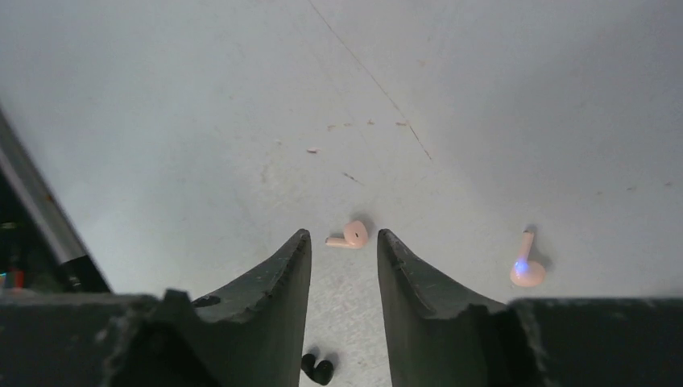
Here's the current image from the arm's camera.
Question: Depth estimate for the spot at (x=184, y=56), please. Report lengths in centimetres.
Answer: 25.4

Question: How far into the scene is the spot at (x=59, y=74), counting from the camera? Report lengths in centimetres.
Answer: 29.6

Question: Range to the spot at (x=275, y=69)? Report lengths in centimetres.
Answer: 23.3

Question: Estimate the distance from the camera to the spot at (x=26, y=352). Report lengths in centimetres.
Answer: 3.2

